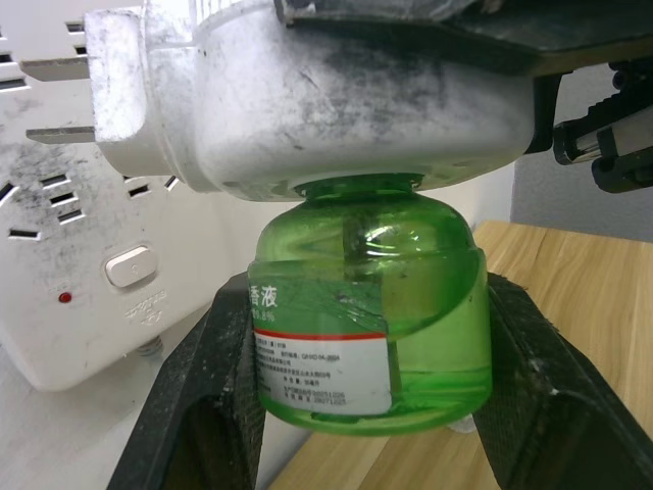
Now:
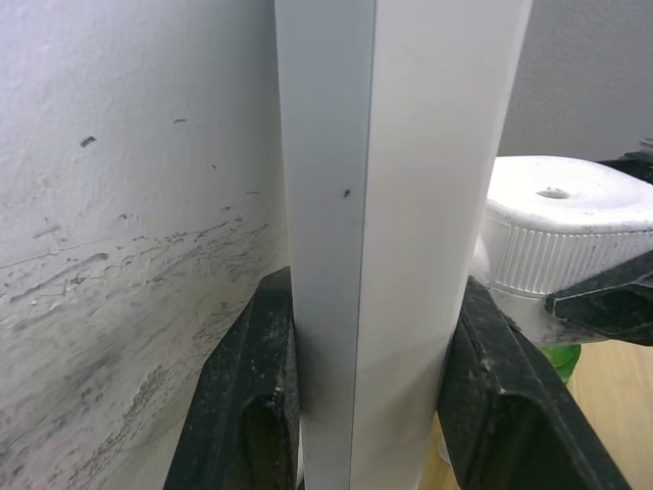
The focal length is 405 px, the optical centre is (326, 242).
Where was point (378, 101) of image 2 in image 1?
out of view
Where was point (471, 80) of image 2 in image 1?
out of view
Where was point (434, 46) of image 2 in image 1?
out of view
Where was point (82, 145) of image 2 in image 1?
out of view
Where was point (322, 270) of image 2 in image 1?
out of view
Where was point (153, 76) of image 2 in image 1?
out of view
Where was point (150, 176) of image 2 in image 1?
out of view
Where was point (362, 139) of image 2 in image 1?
out of view
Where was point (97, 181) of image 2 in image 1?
out of view
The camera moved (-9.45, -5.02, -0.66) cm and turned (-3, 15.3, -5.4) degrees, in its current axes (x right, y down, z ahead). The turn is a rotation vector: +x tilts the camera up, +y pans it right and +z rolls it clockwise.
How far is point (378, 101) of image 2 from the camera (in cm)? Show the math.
In image 1: out of view, so can't triangulate
Estimated depth ≈ 4.9 cm
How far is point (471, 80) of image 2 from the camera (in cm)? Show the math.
In image 1: out of view, so can't triangulate
Estimated depth ≈ 5.0 cm
